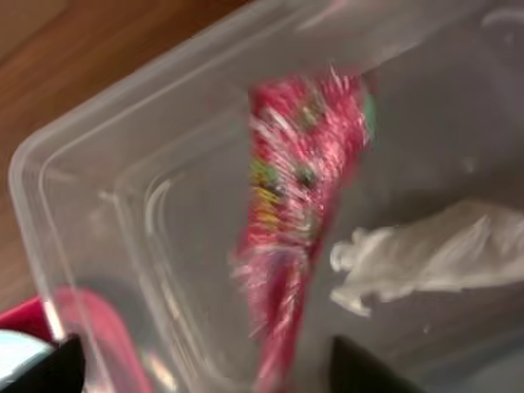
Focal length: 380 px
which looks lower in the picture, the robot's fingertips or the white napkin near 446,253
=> The robot's fingertips.
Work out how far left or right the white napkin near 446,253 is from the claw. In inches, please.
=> 4.9 inches to the right.
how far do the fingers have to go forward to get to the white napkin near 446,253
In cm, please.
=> 10.1 centimeters.
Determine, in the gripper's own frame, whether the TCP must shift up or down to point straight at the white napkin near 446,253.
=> Down.
